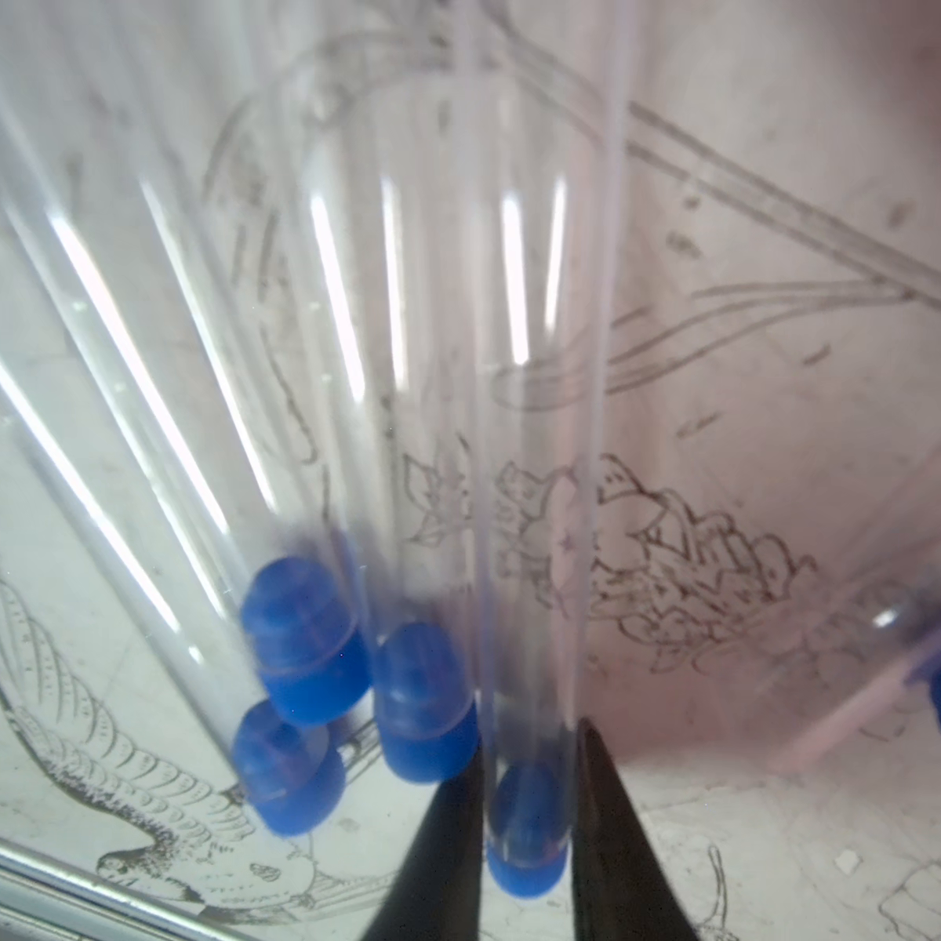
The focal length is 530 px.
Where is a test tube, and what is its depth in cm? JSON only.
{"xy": [543, 174], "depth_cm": 5.2}
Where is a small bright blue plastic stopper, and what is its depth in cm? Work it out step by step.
Pixel: (297, 619)
Opposite edges: (270, 563), (335, 717)
Span in pixels = sqrt((335 - 270)^2 + (717 - 563)^2) = 167 px
Physical span: about 2.3 cm
Depth = focal length * physical span / span in pixels = 530 * 2.3 / 167 = 7.3 cm
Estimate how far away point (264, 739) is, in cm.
8.9
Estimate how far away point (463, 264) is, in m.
0.057
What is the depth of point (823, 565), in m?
0.071
